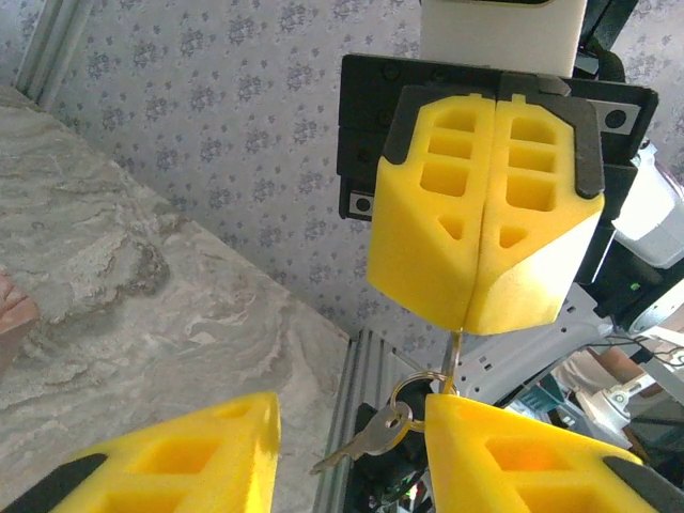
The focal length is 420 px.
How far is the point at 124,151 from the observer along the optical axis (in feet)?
2.492

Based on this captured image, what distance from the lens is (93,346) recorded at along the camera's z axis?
1.376 ft

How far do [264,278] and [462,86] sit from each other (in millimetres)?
631

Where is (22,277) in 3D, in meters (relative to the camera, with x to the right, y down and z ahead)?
(-0.334, 0.021, 0.428)

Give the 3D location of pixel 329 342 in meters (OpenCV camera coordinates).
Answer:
(-0.029, 0.143, 0.706)

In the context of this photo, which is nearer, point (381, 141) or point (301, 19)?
point (381, 141)

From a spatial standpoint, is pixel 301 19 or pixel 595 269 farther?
pixel 301 19

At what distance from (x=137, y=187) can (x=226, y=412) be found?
699 millimetres

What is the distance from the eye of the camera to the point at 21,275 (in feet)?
1.407

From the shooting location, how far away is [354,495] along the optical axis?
0.484 metres

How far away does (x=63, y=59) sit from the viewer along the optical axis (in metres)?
0.707

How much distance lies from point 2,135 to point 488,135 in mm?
704

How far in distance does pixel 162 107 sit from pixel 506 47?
0.724 m

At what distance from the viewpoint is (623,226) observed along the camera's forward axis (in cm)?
32.5

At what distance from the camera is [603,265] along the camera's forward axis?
0.422 meters

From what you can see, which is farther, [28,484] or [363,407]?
[363,407]

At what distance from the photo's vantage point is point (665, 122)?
0.646 m

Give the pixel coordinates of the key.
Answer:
[361, 441]
